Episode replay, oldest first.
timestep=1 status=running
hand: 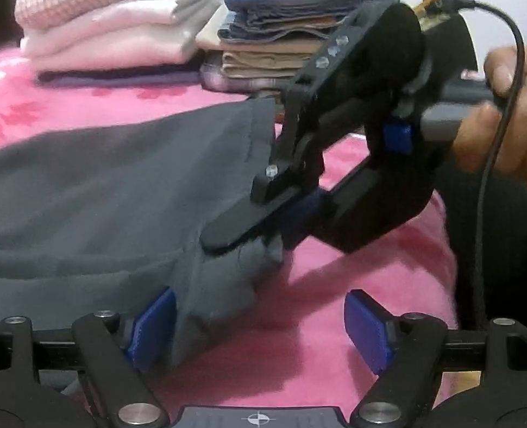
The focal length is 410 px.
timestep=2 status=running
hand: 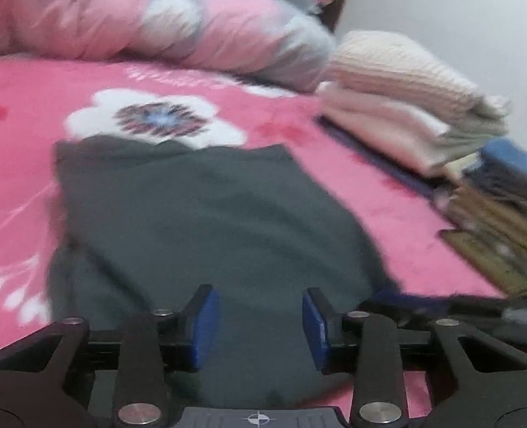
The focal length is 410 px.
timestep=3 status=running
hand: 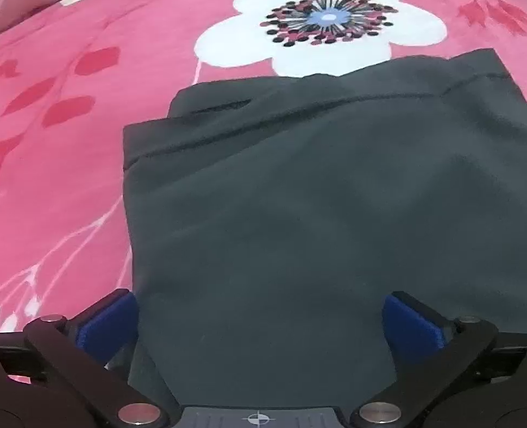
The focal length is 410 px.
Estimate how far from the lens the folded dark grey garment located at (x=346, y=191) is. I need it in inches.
6.6

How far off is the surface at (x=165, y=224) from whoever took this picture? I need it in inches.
6.4

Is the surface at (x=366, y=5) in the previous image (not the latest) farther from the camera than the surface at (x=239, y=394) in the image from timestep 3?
Yes

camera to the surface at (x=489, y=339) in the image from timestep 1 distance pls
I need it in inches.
3.2

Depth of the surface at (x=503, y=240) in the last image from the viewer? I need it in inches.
6.1

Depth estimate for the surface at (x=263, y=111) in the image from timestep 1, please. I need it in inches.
12.0

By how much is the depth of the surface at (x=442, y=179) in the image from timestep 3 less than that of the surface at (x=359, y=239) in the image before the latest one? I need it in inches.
6.6

